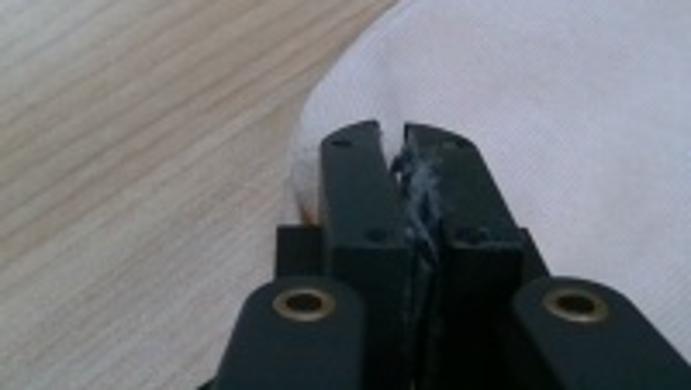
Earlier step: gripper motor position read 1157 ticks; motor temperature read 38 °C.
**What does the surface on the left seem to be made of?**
It seems to be made of wood or a wood-look material.

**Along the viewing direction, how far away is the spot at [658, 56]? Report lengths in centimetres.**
14.0 cm

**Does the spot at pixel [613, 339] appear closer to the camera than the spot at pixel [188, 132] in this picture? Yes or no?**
yes

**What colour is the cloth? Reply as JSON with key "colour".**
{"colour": "white"}

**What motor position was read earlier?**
The motor position read earlier was 1157 ticks.

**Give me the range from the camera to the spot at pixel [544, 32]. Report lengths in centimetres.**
14.1 cm

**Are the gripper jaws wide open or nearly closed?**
Nearly closed

